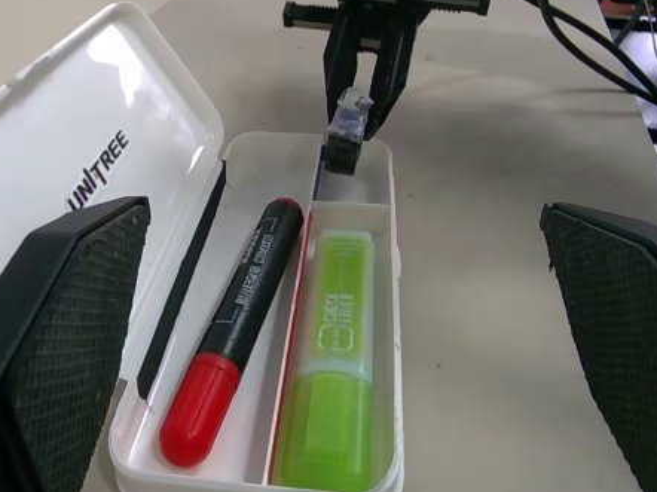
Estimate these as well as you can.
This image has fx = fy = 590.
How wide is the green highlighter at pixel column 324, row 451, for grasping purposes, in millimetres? 29 millimetres
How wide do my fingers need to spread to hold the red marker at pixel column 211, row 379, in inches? 0.7 inches
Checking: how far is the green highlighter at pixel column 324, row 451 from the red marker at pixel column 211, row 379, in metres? 0.047 metres
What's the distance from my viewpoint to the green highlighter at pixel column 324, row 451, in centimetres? 18.2 centimetres
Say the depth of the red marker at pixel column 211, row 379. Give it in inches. 8.0 inches
